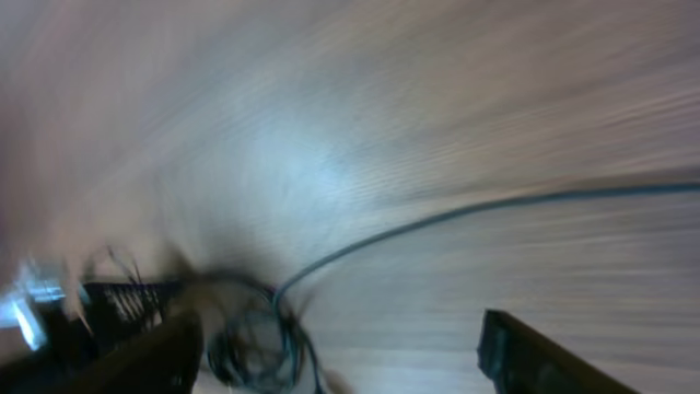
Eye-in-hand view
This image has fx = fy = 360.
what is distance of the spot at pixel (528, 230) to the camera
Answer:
18.8 centimeters
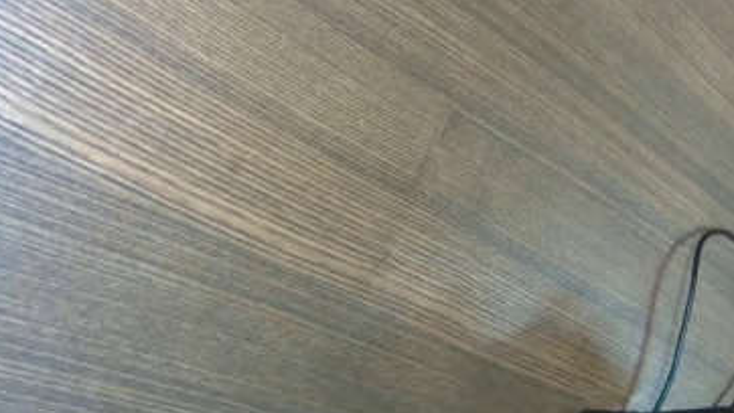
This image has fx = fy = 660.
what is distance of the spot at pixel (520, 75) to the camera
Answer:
33.3 centimeters
